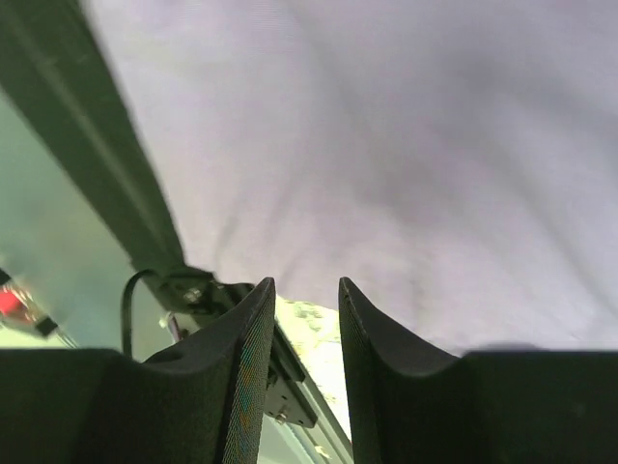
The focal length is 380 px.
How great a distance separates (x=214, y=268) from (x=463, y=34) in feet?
0.733

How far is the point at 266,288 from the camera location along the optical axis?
0.134m

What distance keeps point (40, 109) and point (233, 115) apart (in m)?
0.170

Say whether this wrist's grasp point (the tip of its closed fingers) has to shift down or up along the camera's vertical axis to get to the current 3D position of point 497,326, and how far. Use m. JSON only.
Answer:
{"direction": "down", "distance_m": 0.028}

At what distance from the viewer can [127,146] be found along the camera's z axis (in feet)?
0.799

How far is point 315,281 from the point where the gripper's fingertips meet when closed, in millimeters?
93

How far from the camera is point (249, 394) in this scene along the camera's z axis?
0.086 meters

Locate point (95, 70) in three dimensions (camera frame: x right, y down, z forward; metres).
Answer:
(-0.122, -0.094, 0.213)

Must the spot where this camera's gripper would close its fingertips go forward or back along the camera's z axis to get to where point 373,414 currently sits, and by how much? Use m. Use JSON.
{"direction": "back", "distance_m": 0.085}

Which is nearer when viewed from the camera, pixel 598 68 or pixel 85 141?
pixel 598 68

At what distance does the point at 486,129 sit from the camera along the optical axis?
139mm

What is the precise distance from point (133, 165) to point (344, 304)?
7.77 inches

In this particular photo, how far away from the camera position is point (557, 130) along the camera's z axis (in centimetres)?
12.9

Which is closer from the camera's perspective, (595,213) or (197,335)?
(197,335)

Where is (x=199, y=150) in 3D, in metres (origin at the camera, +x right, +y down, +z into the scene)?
(-0.062, -0.049, 0.215)

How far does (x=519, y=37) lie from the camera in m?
0.118

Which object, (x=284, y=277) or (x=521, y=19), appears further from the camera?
(x=284, y=277)

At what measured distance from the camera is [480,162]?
148 millimetres

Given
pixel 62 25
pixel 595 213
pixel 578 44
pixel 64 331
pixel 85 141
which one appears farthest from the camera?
pixel 64 331

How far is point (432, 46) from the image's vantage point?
0.131 meters

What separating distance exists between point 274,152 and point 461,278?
11.2 cm

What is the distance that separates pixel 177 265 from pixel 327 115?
0.665 ft

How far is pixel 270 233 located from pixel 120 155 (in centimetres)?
11.8

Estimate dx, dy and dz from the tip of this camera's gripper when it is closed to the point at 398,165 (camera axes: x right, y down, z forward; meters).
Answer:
(0.040, -0.050, 0.016)

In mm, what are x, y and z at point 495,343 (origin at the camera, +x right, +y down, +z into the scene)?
(101, 58, 204)

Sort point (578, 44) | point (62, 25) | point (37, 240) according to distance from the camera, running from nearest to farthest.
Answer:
1. point (578, 44)
2. point (62, 25)
3. point (37, 240)

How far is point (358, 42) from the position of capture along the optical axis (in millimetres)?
141
